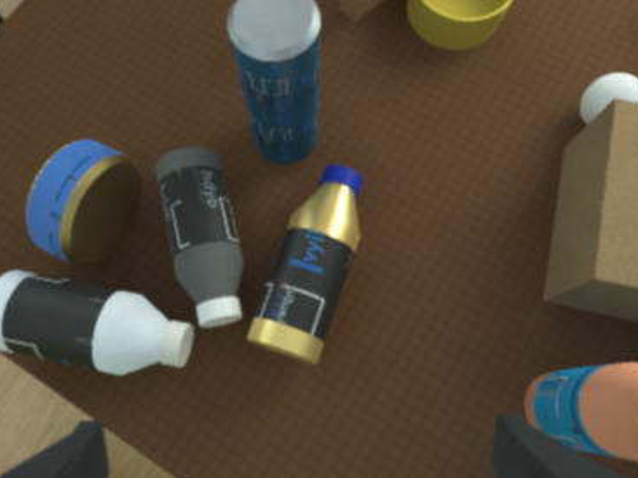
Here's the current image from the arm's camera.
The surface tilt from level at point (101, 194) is 90 deg.
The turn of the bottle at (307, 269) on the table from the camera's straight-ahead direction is 17 deg.
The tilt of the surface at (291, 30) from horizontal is 0 deg.
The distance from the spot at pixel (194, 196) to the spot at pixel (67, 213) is 8 cm.
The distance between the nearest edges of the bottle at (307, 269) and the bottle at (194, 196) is 1 cm.
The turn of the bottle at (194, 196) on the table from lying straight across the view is 75 deg.
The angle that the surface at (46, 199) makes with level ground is 21 deg.
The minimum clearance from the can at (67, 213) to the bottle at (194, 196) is 1 cm.
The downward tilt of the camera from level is 72 deg.
